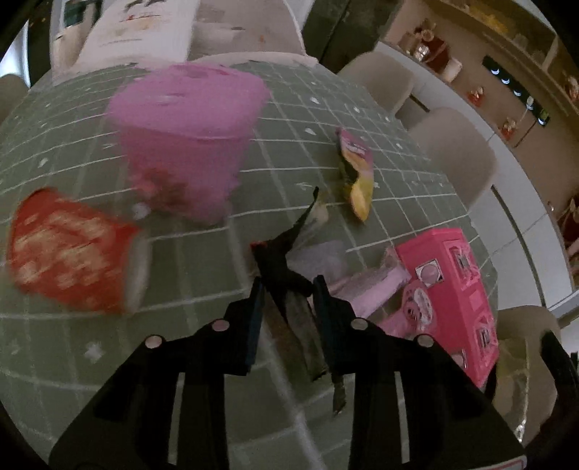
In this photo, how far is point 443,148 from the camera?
64.8cm

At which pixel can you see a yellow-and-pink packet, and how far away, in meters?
[356, 174], 0.193 meters

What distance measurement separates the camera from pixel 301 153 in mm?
230

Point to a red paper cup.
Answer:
(68, 253)

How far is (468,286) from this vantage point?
161 mm

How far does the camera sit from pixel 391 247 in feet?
0.664

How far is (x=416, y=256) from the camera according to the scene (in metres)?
0.187

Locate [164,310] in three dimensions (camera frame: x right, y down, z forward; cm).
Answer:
(-7.5, 4.8, 11.4)

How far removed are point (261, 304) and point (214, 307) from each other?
0.042 metres

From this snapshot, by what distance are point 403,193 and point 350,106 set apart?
0.719ft

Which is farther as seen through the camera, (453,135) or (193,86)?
(453,135)

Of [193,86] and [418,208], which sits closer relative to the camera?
[193,86]

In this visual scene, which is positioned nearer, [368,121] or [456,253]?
[456,253]

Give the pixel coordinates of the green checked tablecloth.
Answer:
(135, 401)

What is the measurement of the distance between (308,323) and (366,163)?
0.178 metres

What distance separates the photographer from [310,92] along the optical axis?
0.344m

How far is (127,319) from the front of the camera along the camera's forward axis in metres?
0.102

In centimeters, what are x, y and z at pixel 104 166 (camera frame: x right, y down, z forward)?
(-16.6, -5.8, 14.5)

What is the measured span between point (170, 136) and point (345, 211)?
16.5 centimetres

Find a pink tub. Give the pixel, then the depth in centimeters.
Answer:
(188, 145), 8.4 centimeters

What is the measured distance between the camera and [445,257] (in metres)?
0.170

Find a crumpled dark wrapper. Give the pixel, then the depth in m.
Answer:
(282, 268), 0.124 m
